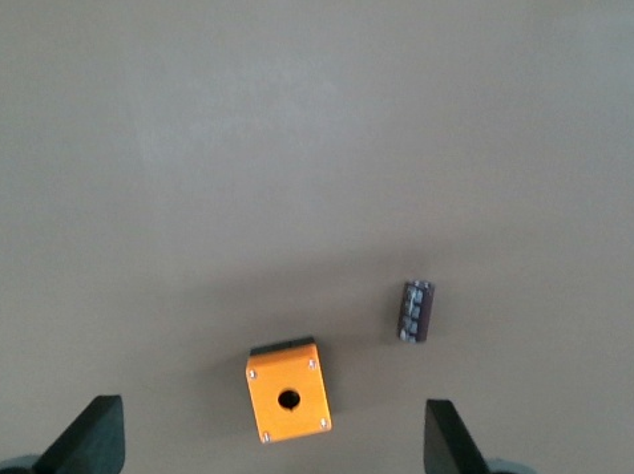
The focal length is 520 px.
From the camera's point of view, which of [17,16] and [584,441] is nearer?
[17,16]

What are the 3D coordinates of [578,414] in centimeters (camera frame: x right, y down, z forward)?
(29.9, 20.4, 59.1)

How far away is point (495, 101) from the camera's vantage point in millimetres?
540

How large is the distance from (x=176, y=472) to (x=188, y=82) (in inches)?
16.64

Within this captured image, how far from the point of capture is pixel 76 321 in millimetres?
544

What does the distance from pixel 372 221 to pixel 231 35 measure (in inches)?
9.46

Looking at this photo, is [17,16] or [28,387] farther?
[28,387]

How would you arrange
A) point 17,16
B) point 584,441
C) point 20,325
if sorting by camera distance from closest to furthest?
point 17,16, point 20,325, point 584,441

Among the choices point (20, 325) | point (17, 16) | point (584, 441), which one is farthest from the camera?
point (584, 441)

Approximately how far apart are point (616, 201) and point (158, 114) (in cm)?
49.8

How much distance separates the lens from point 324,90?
0.53m

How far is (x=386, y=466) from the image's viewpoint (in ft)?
1.92

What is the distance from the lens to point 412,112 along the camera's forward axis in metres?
0.54

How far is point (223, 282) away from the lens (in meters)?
0.55

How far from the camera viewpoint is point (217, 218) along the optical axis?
21.22 inches

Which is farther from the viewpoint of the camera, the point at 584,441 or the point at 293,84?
the point at 584,441

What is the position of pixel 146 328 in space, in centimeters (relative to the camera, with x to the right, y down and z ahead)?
(-18.2, 9.8, 54.9)

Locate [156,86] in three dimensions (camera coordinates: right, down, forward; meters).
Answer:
(-0.164, -0.153, 0.518)

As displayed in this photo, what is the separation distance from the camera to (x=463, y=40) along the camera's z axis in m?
0.53

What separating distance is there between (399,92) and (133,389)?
16.78 inches

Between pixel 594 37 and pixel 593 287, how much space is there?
10.62 inches

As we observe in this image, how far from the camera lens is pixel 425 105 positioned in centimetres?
53.6

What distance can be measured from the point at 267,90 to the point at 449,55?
7.60 inches
